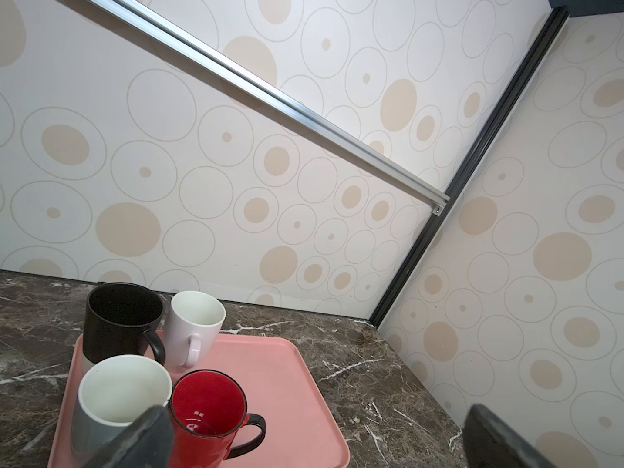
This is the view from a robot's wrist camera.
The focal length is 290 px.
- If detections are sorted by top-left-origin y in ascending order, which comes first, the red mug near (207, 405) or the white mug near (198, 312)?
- the white mug
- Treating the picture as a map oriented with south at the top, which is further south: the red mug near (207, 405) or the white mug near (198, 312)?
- the white mug
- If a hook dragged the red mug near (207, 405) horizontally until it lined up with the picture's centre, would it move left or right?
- right
